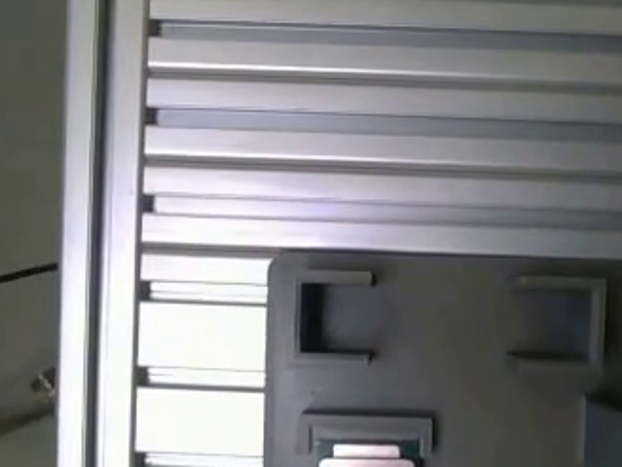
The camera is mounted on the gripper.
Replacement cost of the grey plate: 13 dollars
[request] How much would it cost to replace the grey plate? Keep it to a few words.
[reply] 13 dollars
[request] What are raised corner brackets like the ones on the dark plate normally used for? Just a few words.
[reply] Holding parts in place
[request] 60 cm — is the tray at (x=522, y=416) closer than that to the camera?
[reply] yes
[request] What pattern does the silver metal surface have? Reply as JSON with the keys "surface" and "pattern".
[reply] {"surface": "silver metal", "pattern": "parallel horizontal grooves"}
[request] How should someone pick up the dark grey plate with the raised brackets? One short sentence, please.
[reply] Hold it by its outer edges and keep it level so anything sitting on it doesn't slide off.
